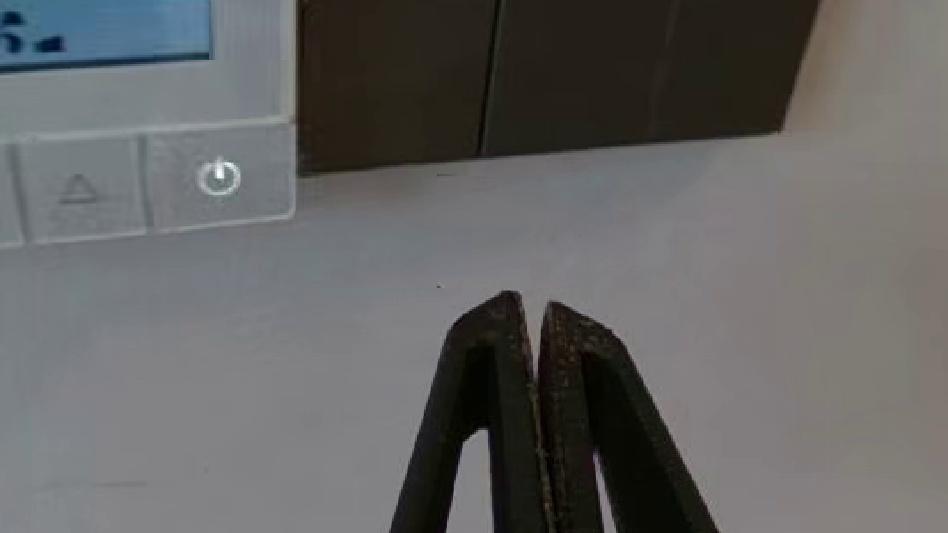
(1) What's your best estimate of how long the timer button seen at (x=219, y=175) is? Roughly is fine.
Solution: 2 centimeters
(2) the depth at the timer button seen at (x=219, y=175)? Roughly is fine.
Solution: 16 centimeters
